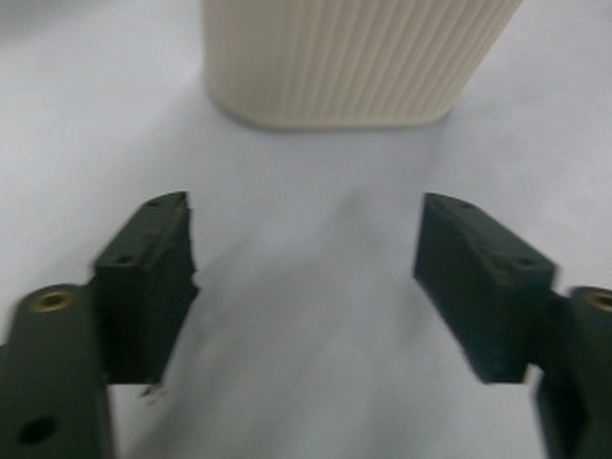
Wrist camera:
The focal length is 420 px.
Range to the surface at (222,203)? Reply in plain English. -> It's about 134 millimetres away.
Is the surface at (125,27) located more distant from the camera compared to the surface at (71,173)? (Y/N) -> Y
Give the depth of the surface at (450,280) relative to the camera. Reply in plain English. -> Looks like 92 millimetres.
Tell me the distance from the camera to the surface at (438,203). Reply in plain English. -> Roughly 100 millimetres.
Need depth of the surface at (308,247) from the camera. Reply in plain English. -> It's about 132 millimetres away.
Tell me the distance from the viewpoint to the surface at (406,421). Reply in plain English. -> Estimated at 114 millimetres.
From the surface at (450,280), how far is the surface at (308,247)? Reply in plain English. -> Looks like 50 millimetres.
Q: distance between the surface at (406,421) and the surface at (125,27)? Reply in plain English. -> Somewhere around 171 millimetres.
